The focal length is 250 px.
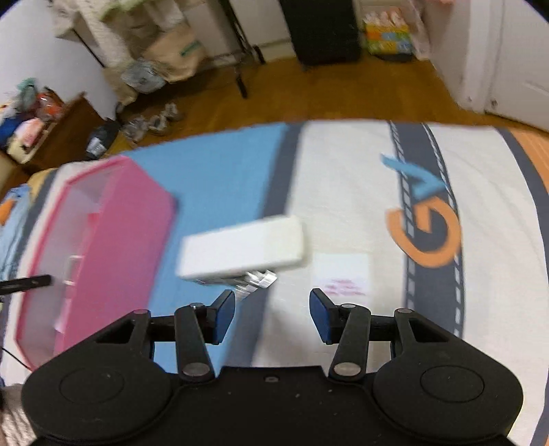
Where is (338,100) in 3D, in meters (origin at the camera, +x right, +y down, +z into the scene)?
(0.298, -0.622, 0.996)

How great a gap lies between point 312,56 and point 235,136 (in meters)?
1.137

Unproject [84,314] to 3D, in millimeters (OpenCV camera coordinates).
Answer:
(-183, 74, 193)

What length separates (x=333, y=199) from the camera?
256mm

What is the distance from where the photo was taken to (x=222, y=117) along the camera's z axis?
116.2cm

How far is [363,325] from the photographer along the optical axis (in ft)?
0.259

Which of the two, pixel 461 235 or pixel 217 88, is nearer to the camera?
pixel 461 235

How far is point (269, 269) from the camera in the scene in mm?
238

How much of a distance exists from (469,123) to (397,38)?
680 millimetres

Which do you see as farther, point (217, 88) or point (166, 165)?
point (217, 88)

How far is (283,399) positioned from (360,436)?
0.019 metres

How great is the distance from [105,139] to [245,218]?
1049 millimetres

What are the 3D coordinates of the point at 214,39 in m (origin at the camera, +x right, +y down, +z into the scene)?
(-0.367, -1.277, 1.241)

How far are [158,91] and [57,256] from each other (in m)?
1.752

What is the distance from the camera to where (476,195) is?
0.201 m

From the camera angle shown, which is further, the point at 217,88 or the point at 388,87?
the point at 217,88

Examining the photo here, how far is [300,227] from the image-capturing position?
0.782ft

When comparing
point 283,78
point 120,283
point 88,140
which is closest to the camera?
point 120,283

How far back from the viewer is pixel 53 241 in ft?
1.006

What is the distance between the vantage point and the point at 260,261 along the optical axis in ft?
0.752

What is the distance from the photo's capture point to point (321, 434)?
0.038 meters

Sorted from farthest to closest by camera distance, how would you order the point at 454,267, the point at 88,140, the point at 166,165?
the point at 88,140 → the point at 166,165 → the point at 454,267

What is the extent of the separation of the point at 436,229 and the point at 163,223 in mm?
310
